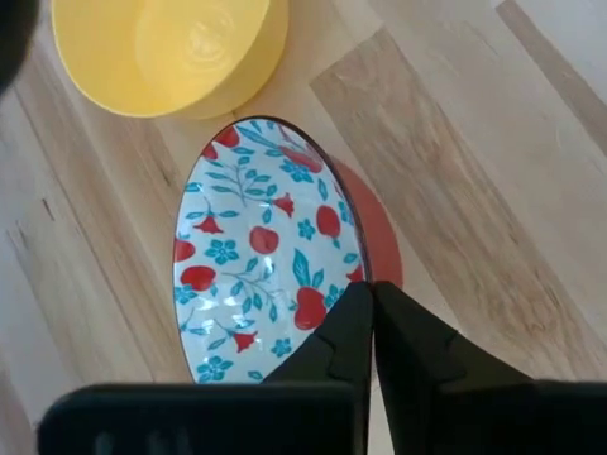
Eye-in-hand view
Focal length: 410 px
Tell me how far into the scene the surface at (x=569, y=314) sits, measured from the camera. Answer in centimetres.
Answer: 16.6 centimeters
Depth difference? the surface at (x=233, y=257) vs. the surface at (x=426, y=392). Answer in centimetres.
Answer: 13.0 centimeters
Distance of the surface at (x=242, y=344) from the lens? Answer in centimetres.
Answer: 18.6 centimeters
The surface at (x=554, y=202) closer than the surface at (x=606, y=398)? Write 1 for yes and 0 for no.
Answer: 0
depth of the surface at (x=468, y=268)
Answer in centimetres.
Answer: 18.1 centimeters
